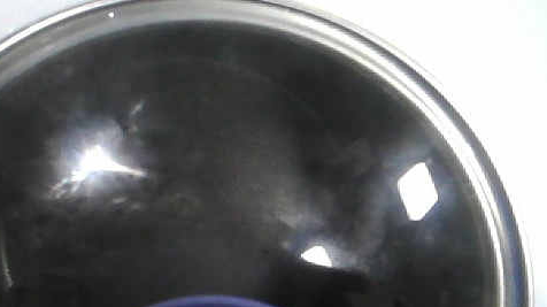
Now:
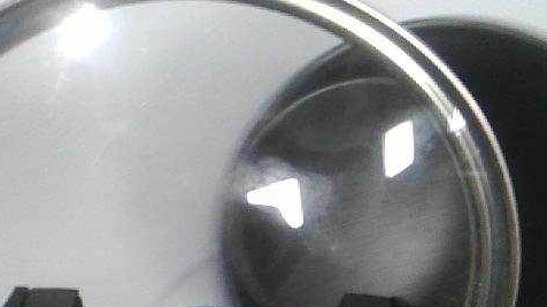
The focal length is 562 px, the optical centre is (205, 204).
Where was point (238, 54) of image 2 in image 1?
out of view
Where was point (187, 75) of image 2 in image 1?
out of view
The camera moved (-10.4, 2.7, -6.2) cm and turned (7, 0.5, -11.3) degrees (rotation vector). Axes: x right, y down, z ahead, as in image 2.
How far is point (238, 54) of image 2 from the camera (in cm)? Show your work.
Same point in image 1: out of view, so can't triangulate
Depth ≈ 28.5 cm
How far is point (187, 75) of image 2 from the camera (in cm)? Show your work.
Same point in image 1: out of view, so can't triangulate
Depth ≈ 28.6 cm
